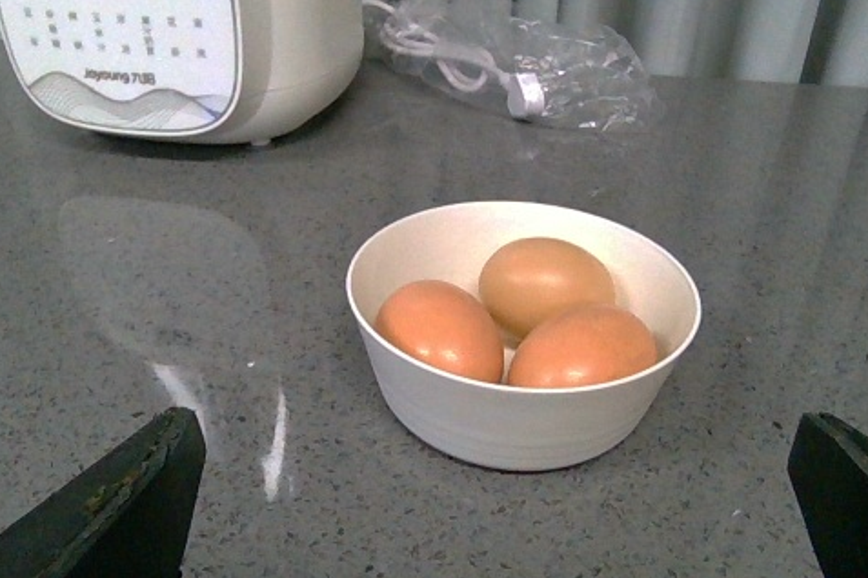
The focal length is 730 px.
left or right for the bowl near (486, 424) Right.
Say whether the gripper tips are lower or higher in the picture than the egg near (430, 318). Lower.
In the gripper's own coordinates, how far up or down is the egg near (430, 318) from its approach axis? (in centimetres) 6.4 centimetres down.
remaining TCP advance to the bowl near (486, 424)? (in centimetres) 9.0 centimetres.
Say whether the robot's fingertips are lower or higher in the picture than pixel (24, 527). Higher.
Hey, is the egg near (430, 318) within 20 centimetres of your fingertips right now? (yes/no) Yes.
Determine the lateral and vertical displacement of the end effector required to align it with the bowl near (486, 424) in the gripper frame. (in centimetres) 1.0 centimetres right and 8.0 centimetres down.
